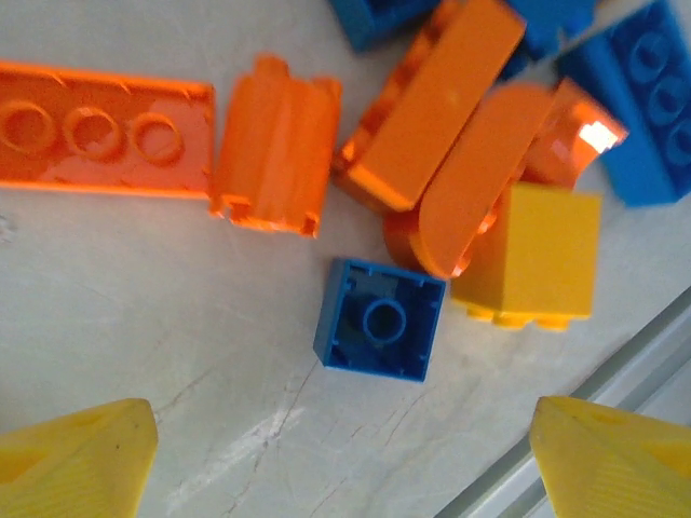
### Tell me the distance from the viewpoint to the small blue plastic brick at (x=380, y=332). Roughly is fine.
approximately 128 mm

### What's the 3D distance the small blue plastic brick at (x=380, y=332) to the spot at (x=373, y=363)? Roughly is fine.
approximately 9 mm

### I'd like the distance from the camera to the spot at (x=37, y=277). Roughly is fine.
approximately 123 mm

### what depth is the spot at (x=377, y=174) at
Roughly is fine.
approximately 112 mm

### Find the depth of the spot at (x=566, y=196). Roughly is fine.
approximately 126 mm

